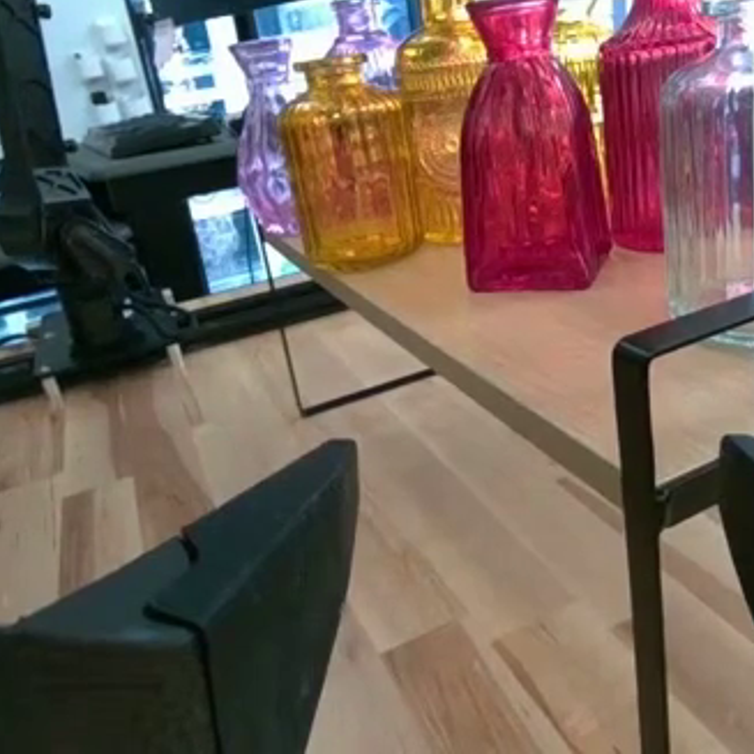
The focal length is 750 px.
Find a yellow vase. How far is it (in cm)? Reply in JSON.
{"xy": [342, 123], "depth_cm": 34.2}
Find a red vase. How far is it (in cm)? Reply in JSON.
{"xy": [536, 234], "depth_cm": 29.4}
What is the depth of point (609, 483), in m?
0.178
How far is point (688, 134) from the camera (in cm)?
21.8
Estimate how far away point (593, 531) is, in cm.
38.9
